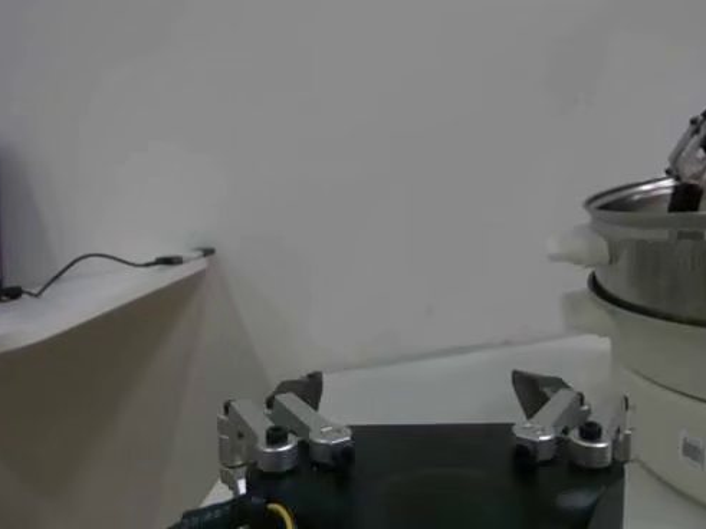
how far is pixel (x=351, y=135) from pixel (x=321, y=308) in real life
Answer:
258 millimeters
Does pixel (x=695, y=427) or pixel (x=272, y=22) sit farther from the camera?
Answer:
Pixel (x=272, y=22)
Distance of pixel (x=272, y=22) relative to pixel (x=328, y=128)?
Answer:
161 millimeters
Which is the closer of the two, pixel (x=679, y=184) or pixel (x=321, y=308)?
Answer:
Pixel (x=679, y=184)
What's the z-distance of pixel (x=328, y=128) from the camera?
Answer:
672 millimeters
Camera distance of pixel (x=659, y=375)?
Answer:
321 millimeters
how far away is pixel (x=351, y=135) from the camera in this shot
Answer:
667 millimeters
